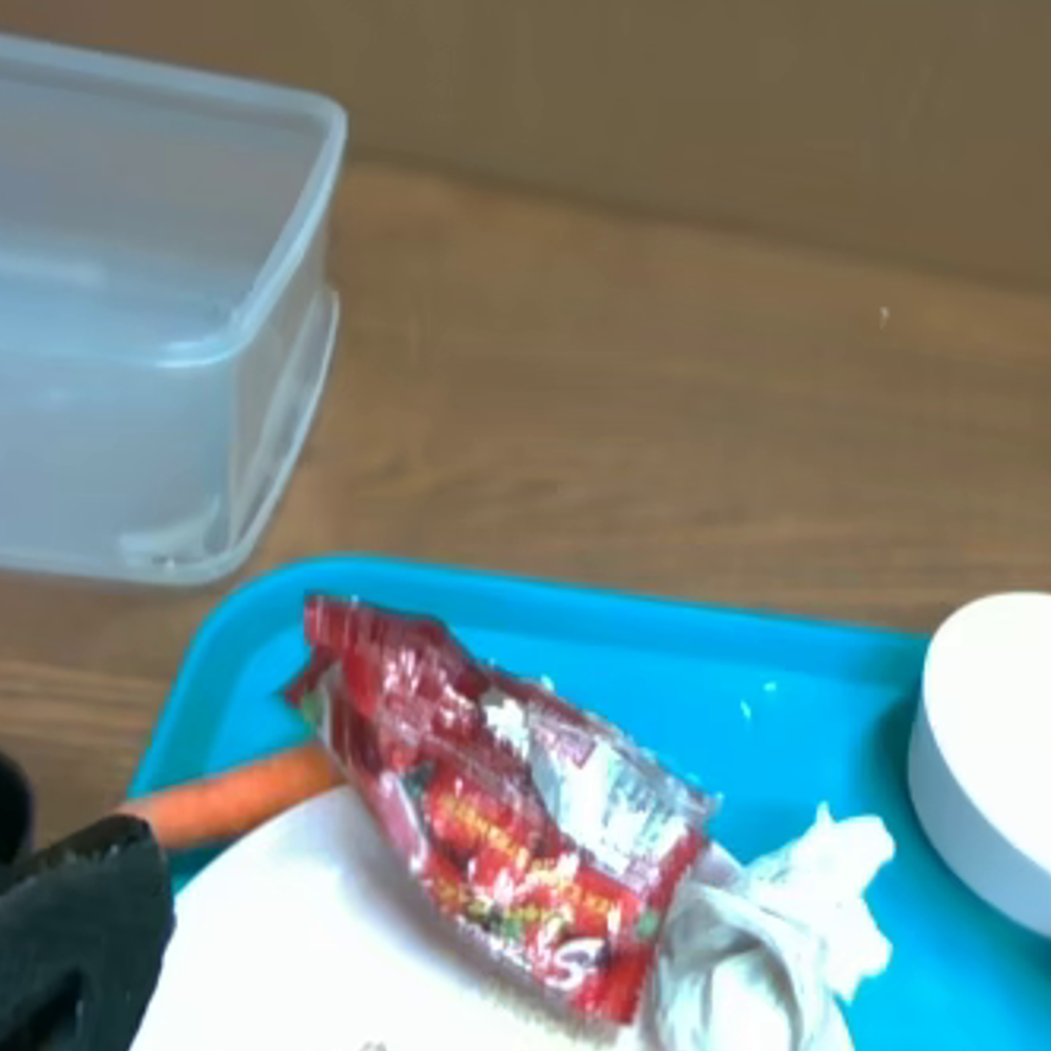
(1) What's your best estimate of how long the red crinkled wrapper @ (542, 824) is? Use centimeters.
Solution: It's about 11.3 centimeters long.
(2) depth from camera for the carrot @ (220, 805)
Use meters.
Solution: It's roughly 0.267 meters from the lens.
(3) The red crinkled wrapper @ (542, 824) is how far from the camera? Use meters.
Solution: Depth: 0.276 meters.
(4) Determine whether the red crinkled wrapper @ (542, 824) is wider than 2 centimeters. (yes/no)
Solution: yes
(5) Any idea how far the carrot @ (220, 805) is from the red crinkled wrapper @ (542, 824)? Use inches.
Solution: It comes to 3.3 inches.
